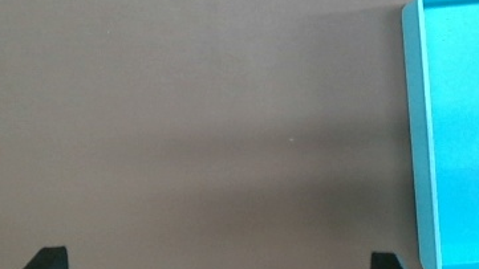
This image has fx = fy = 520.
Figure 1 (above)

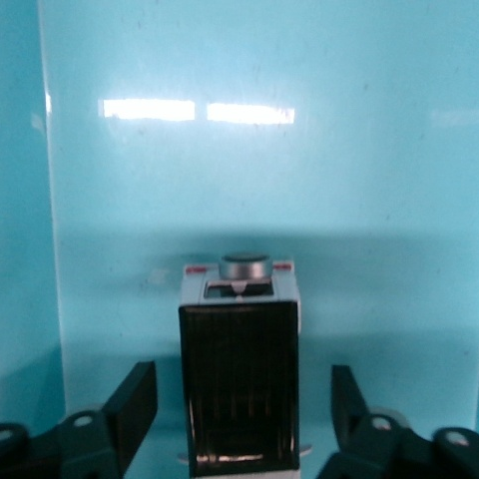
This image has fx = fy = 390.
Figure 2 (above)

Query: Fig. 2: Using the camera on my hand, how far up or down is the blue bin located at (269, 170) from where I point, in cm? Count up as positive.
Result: +9.0
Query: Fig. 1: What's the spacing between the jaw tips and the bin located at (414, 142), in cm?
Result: 42.8
